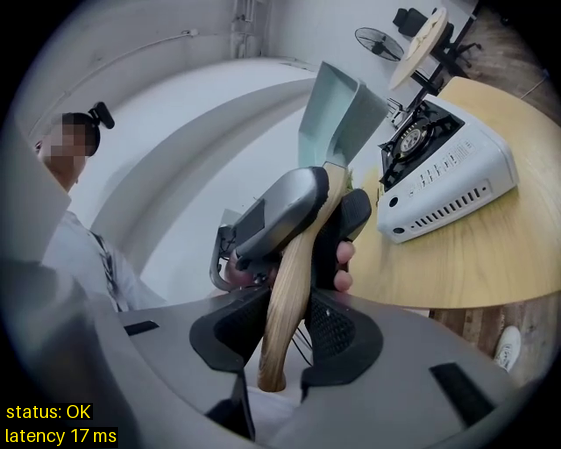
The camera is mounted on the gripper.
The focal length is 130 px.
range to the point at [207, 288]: 12.9 in
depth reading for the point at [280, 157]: 22.1 in
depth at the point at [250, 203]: 17.7 in
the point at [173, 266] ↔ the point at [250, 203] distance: 12.7 in
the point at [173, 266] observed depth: 12.8 in
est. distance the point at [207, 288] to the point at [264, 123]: 32.8 in
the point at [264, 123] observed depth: 25.6 in
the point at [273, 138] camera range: 23.9 in
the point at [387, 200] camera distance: 9.1 in
